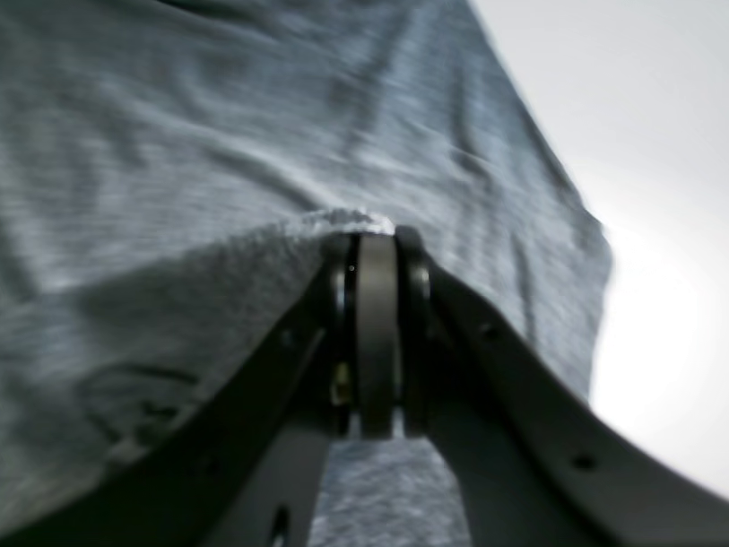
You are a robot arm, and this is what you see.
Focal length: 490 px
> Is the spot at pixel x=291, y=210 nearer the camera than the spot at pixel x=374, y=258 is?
no
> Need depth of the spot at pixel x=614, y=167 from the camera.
27.0 cm
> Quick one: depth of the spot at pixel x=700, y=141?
28.1 cm
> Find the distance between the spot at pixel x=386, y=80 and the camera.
27.3 cm
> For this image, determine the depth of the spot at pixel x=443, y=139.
26.4 cm
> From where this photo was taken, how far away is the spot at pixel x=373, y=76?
27.3 cm
